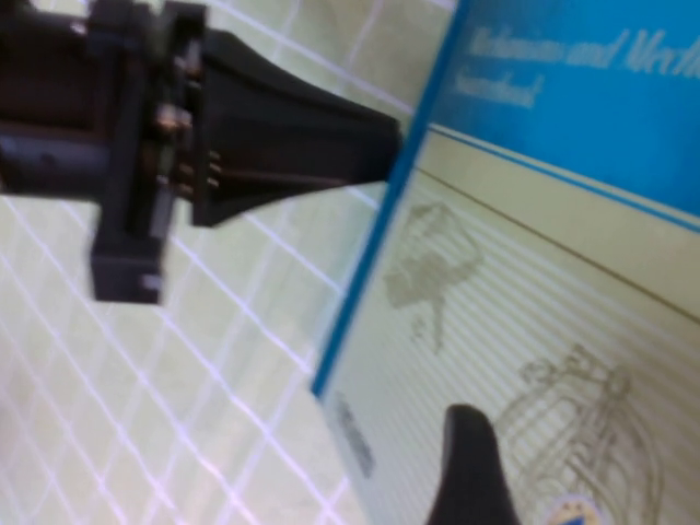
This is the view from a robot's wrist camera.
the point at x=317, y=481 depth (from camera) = 27.5 cm.
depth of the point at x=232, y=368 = 31.4 cm.
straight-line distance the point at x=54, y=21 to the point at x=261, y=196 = 8.3 cm.
